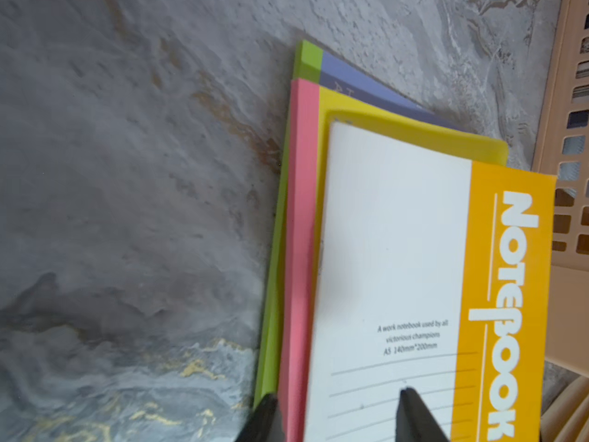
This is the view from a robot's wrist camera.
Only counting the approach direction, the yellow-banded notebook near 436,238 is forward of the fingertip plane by 0.06m.
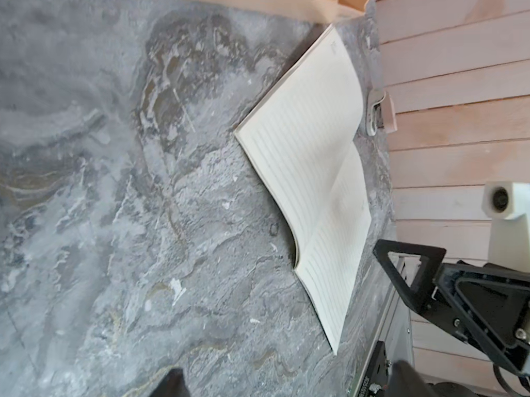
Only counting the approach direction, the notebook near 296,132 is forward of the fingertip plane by 0.22m.
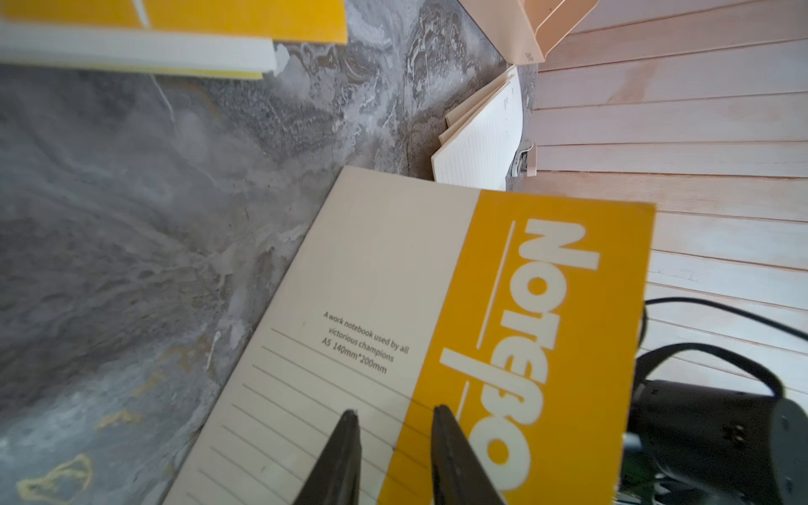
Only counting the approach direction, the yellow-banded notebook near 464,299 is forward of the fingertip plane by 0.03m.
